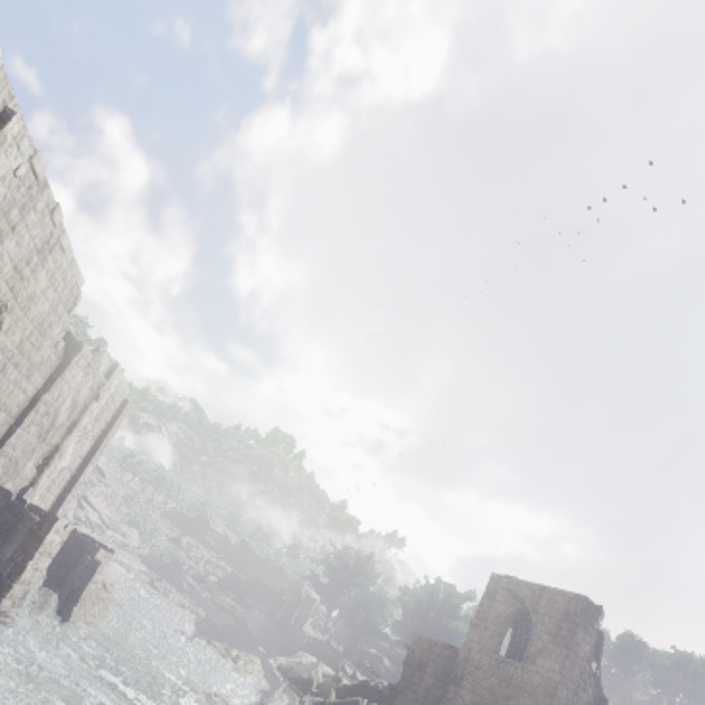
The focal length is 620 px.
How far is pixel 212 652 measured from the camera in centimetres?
3452

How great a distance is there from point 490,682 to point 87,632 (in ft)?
66.1

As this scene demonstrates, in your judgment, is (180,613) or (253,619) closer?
(180,613)

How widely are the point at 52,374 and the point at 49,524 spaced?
528 centimetres

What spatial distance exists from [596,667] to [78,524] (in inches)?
1994

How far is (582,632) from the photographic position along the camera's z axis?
3039 centimetres

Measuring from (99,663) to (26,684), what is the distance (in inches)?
311

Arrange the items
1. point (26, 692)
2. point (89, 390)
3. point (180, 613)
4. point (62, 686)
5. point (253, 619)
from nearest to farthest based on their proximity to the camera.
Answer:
point (26, 692) → point (62, 686) → point (89, 390) → point (180, 613) → point (253, 619)

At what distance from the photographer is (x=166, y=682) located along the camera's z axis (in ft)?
87.7

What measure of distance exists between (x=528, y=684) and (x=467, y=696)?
11.9 ft

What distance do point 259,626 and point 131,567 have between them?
45.4 ft

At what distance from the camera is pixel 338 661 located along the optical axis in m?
47.7

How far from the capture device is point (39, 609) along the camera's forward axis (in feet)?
76.1

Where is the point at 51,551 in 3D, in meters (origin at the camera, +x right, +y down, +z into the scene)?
(-10.01, 6.67, 19.29)

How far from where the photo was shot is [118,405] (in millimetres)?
30036

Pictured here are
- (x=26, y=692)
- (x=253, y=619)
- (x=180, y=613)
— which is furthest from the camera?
(x=253, y=619)

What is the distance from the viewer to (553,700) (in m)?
28.6

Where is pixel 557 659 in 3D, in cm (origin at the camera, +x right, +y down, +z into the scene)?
(996, 1520, 2954)

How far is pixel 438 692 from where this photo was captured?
33.9 m

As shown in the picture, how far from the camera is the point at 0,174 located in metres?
13.3

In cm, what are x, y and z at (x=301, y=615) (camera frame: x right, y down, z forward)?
(-514, 2605, 5809)

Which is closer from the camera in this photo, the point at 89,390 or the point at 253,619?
the point at 89,390

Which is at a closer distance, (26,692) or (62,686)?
(26,692)
